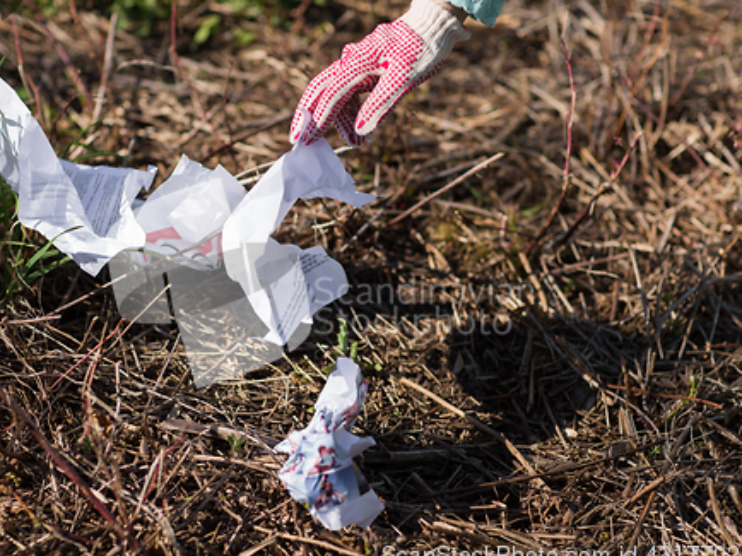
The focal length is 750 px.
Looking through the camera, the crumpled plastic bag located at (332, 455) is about 652mm away.
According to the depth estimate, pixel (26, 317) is 792mm from the camera.
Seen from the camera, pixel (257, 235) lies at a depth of 745mm.
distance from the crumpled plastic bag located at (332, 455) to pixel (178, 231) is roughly 298mm
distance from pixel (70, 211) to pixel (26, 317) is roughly 122mm
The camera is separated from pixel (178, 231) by 797mm.
